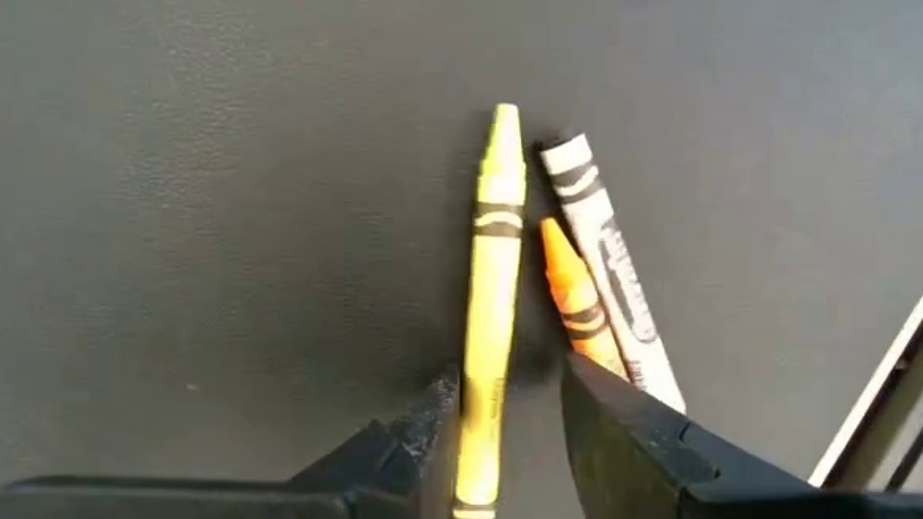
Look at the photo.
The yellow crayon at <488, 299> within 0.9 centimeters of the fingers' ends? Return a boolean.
False

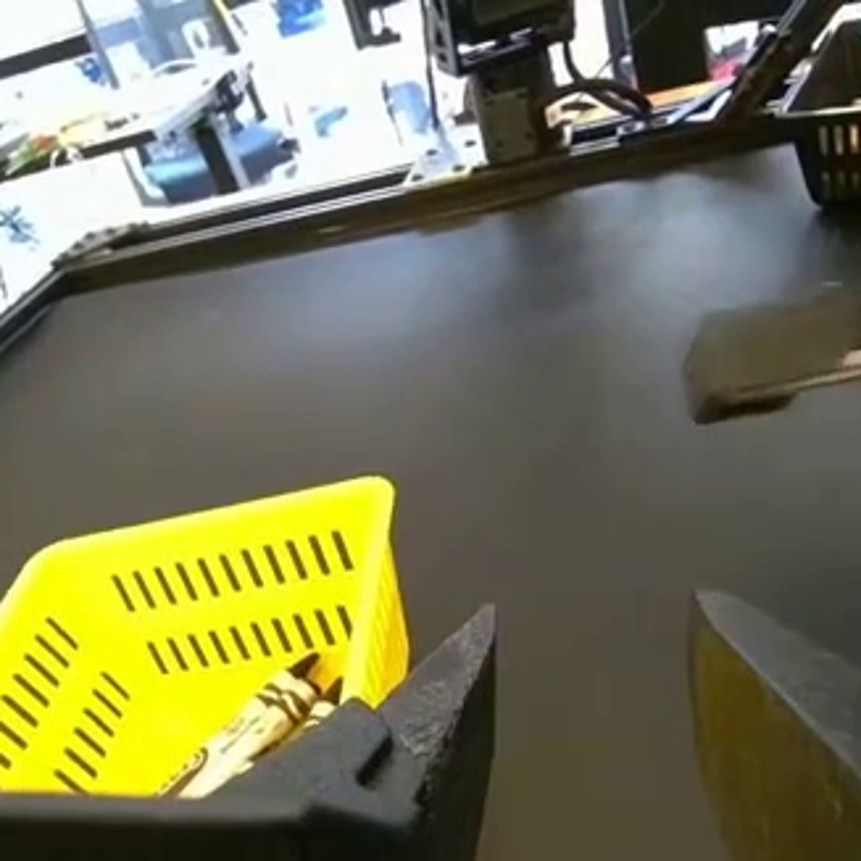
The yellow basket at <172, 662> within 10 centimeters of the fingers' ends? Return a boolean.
False

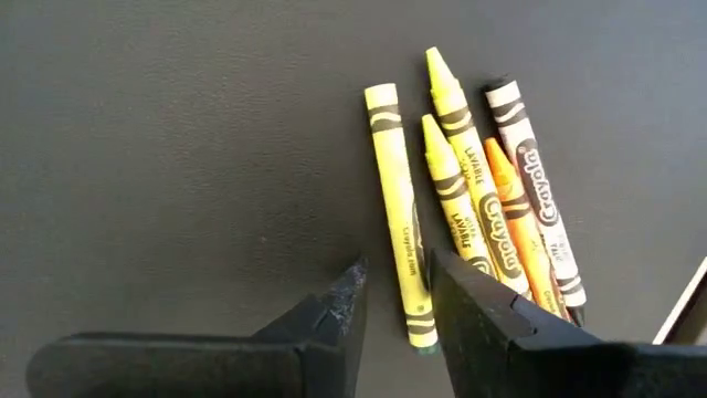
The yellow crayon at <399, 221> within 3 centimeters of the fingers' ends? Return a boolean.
True

